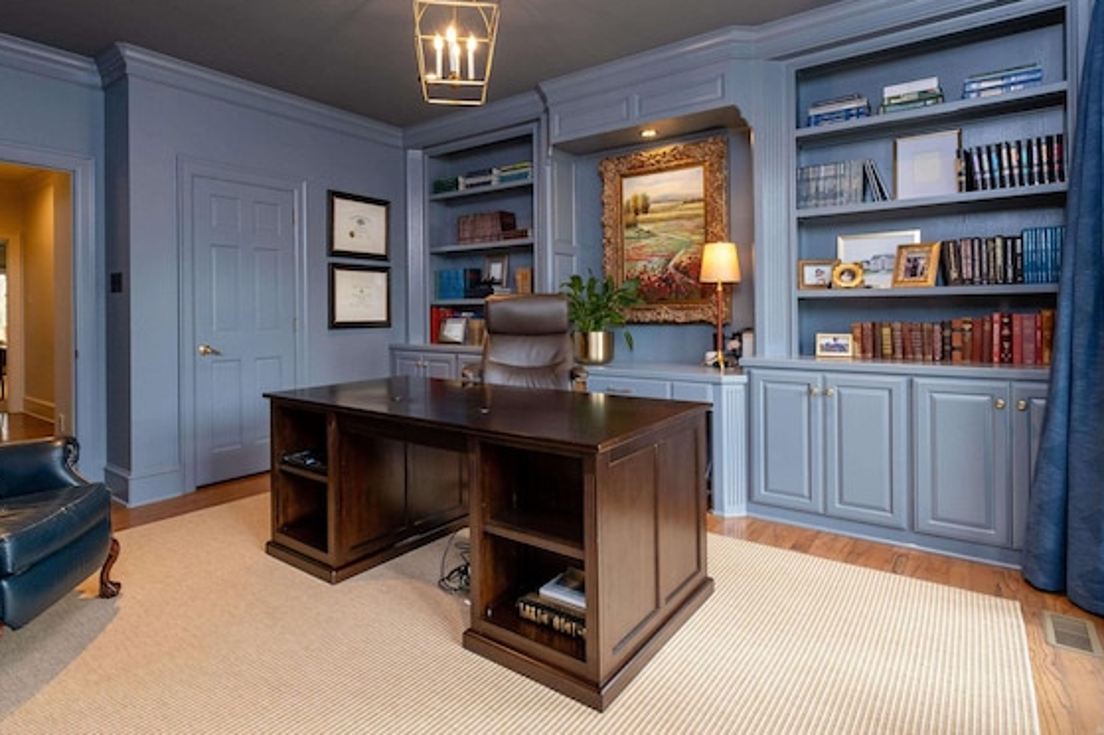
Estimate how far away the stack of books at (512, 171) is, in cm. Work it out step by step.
Opposite edges: (491, 175), (532, 170)
Physical span: about 30.5 cm
Span in pixels = sqrt((532 - 491)^2 + (175 - 170)^2) = 41 px
Focal length: about 610 px
Depth = focal length * physical span / span in pixels = 610 * 30.5 / 41 = 453.8 cm
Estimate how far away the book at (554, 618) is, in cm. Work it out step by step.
Opposite edges: (517, 600), (585, 630)
Physical span: about 23.7 cm
Span in pixels = sqrt((585 - 517)^2 + (630 - 600)^2) = 74 px
Depth = focal length * physical span / span in pixels = 610 * 23.7 / 74 = 195.4 cm
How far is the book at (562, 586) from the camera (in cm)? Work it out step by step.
Opposite edges: (538, 591), (585, 591)
Physical span: about 15.1 cm
Span in pixels = 585 - 538 = 47 px
Depth = focal length * physical span / span in pixels = 610 * 15.1 / 47 = 196.0 cm
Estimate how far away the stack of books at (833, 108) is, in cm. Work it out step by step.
Opposite edges: (805, 117), (869, 104)
Physical span: about 34.3 cm
Span in pixels = sqrt((869 - 805)^2 + (117 - 104)^2) = 65 px
Depth = focal length * physical span / span in pixels = 610 * 34.3 / 65 = 321.9 cm
